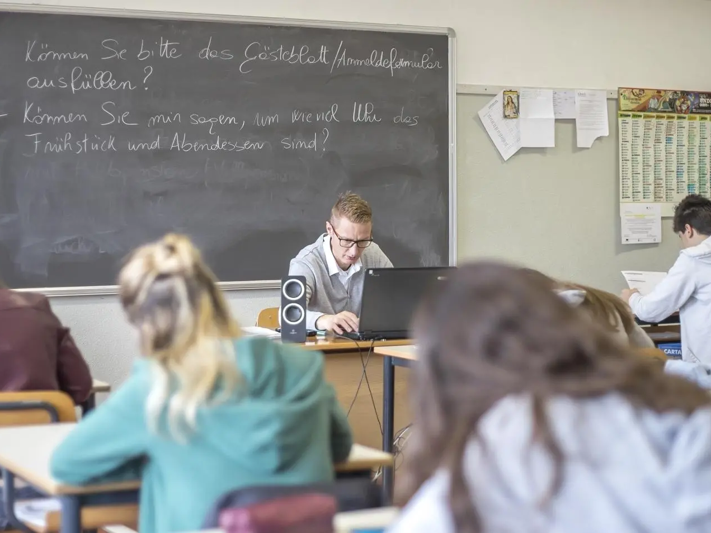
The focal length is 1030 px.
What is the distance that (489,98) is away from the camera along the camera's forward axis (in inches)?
232

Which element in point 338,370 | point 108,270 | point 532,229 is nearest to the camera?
point 338,370

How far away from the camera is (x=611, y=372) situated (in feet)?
3.73

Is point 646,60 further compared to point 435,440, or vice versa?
point 646,60

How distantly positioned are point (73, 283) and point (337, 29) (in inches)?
75.9

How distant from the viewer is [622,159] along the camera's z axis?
6.30 metres

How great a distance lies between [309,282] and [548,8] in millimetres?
2543

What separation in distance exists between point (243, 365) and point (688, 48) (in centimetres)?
540

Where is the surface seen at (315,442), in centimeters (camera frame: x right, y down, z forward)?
(-8, 33, 196)

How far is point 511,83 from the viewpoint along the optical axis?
5.97 metres

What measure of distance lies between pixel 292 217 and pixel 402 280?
148 cm

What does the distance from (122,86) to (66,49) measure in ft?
1.03

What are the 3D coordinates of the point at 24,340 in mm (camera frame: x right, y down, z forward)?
(-933, 209, 2888)

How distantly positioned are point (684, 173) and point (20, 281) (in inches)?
159

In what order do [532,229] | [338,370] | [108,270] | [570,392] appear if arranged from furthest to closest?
[532,229]
[108,270]
[338,370]
[570,392]

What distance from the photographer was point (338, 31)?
5.51 m

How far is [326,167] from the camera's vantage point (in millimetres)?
5513

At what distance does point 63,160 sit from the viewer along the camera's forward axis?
16.2 ft

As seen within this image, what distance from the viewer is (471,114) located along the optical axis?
5869mm

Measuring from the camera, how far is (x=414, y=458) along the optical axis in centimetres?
122

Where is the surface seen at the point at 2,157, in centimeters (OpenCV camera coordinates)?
(-166, -51, 482)

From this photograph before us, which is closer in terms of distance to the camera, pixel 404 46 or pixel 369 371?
pixel 369 371
